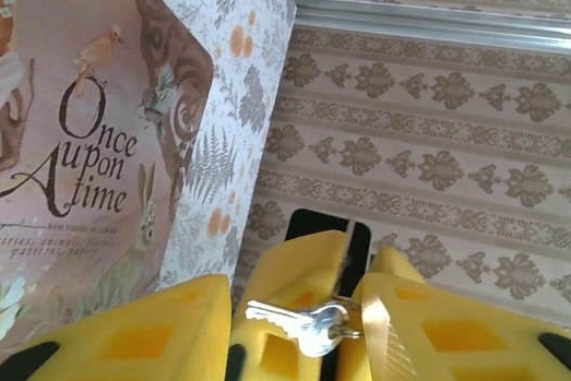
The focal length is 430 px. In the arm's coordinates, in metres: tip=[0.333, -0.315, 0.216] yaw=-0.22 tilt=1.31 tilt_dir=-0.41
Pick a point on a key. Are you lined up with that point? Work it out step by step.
Key: pixel (295, 319)
Spot straight below the gripper: left of the picture
Error right in the picture ≈ -0.001 m
Error up in the picture ≈ -0.011 m
Picture right, in the arm's axes = (cos(yaw), sin(yaw)) = (cos(-0.22), sin(-0.22)) = (0.976, -0.218)
Picture up, in the arm's axes = (-sin(yaw), cos(yaw)) = (0.218, 0.976)
Move = error right · picture right + error up · picture up = -0.001 · (0.976, -0.218) + (-0.011) · (0.218, 0.976) = (-0.003, -0.011) m
Goal = tip + move = (0.333, -0.315) + (-0.003, -0.011) = (0.330, -0.326) m
Length of the move = √((-0.003)² + (-0.011)²) = 0.011 m
Lined up (within 0.02 m)? 0.011 < 0.02, so yes
